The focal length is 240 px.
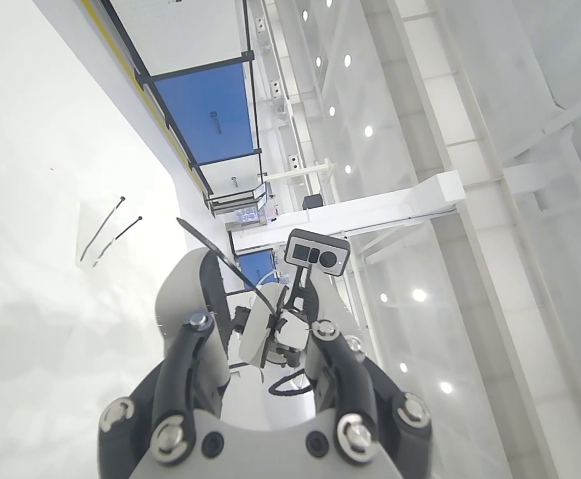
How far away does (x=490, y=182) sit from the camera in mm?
3529

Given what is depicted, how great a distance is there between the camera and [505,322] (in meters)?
3.155

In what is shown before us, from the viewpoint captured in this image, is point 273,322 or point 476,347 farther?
point 476,347

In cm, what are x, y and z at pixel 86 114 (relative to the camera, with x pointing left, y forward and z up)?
(28.7, 32.4, 17.3)

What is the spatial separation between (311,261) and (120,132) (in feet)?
1.334

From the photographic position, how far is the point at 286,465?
5.0cm

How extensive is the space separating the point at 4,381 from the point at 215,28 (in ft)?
6.691

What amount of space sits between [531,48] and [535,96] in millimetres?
518

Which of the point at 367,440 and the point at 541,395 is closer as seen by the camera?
the point at 367,440

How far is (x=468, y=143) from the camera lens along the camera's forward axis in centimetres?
366.4

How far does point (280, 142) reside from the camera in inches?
192.61

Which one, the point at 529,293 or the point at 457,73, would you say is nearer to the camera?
the point at 529,293

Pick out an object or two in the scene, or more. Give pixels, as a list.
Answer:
- black zip tie (225,261)

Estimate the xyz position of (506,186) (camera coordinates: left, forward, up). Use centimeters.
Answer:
(-267.4, 349.9, 63.8)

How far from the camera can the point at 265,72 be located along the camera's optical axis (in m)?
4.910

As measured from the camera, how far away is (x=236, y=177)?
9.502ft

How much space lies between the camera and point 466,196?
11.351 feet

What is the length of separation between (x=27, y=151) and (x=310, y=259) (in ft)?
0.983
